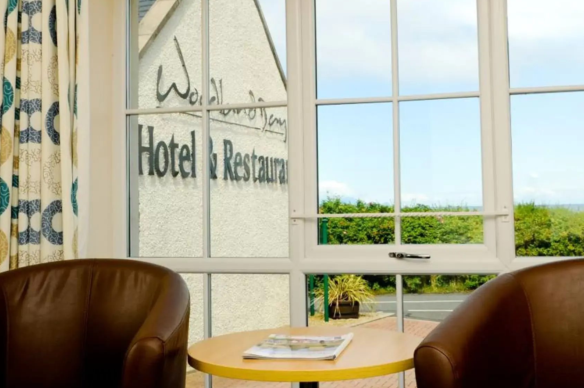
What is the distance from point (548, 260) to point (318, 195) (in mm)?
998

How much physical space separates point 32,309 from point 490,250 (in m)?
1.75

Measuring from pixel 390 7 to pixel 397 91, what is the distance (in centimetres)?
37

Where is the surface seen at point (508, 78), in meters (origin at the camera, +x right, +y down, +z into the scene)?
(0.89, -0.48, 2.94)

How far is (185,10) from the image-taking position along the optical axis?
3.43 m

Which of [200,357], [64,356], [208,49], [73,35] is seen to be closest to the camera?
[200,357]

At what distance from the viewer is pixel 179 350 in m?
2.01

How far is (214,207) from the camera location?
3363 mm

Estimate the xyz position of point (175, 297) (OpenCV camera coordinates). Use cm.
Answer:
(-34, 30, 215)

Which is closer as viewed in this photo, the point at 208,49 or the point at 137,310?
the point at 137,310

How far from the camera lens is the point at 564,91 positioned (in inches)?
114

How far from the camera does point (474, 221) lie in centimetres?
300

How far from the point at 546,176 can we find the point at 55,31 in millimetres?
2054

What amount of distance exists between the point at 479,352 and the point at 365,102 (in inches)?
60.8

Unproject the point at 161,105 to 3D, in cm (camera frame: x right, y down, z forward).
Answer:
(-62, -42, 347)

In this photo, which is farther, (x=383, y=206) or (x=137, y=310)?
(x=383, y=206)

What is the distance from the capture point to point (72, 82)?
9.31 ft

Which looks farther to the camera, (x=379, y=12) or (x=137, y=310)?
(x=379, y=12)

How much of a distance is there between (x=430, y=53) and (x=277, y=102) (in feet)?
2.35

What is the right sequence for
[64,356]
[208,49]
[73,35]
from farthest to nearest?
1. [208,49]
2. [73,35]
3. [64,356]

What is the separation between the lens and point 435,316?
9.92ft

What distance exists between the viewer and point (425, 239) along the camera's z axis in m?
3.05

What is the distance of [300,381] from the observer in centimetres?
184
